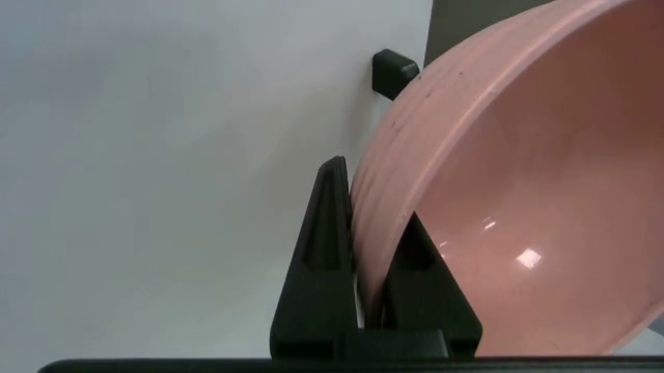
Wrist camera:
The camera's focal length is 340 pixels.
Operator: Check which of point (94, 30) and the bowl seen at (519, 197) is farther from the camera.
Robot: bowl seen at (519, 197)
